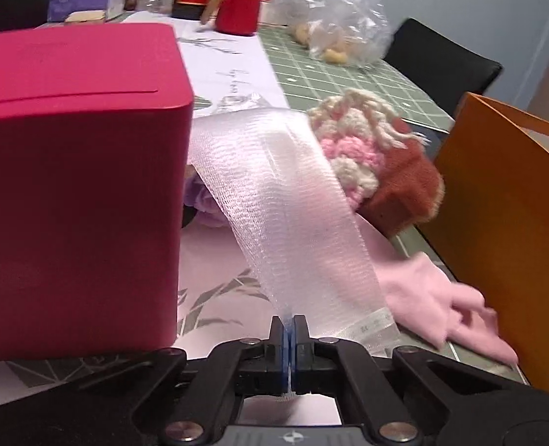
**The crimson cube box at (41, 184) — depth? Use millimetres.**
~85 mm

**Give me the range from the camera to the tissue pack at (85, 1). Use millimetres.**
~578 mm

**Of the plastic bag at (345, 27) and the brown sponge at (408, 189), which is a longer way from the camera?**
the plastic bag

